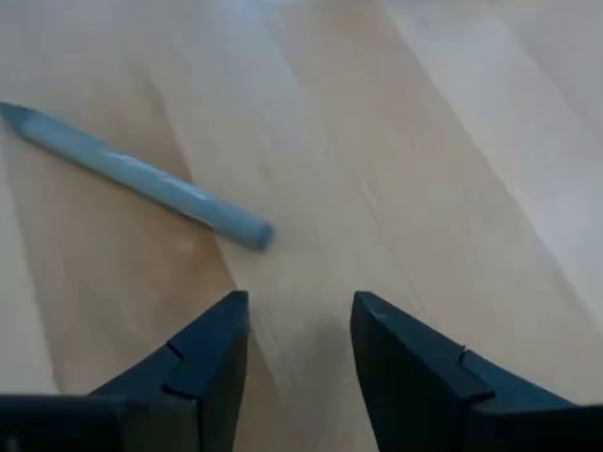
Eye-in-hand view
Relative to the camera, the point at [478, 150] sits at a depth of 15.0 centimetres.
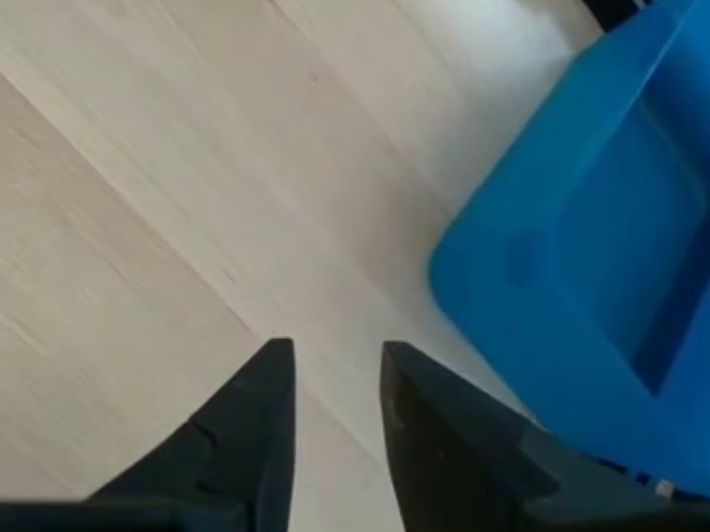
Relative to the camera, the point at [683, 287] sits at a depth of 31.6 centimetres.
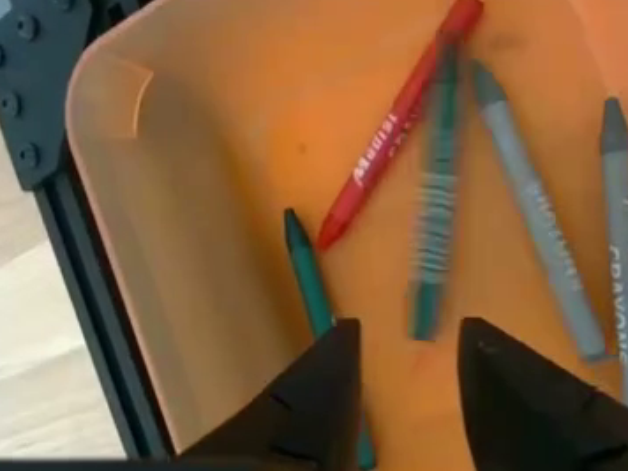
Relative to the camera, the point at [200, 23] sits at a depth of 14.4 centimetres.
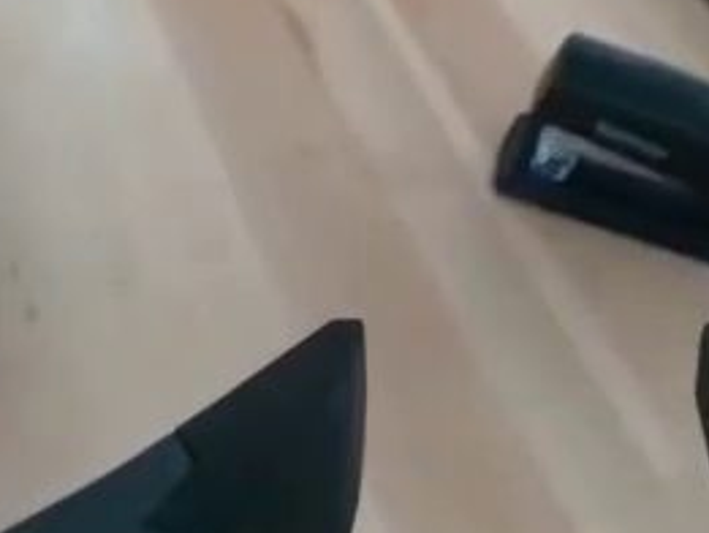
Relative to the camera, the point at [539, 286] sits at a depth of 30.0 centimetres.
